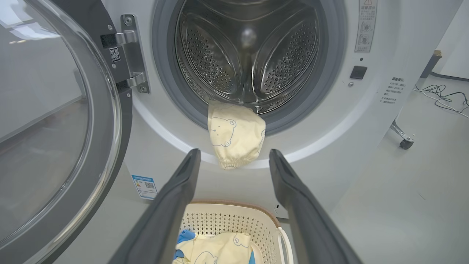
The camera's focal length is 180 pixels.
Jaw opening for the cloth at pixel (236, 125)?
4.5in wide.
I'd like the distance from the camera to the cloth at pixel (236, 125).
Estimated at 15.0in.
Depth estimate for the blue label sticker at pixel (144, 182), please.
Around 20.1in.
